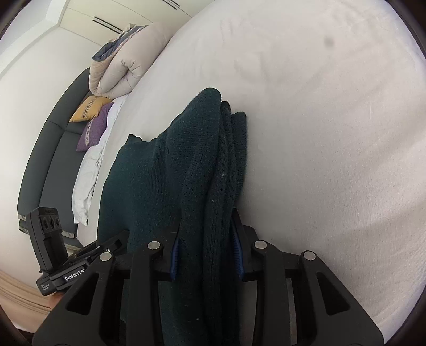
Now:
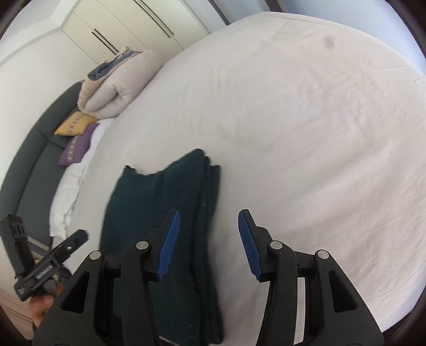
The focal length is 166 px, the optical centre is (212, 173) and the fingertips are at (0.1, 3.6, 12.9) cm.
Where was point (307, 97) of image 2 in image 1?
[348, 23]
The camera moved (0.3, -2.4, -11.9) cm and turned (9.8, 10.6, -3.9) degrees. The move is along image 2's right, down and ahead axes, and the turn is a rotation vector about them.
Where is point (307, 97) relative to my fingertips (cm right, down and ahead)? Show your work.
Same point in image 1: (348, 23)
Lens distortion: too large to triangulate
Estimated depth ≈ 24.2 cm
Right of the camera ≈ 17.3 cm
Down from the camera ≈ -13.7 cm
Offset = (right, down, depth) - fingertips = (17.3, -13.7, 24.2) - (0.1, 3.6, 12.9) = (17.2, -17.3, 11.3) cm
Between the fingers? no
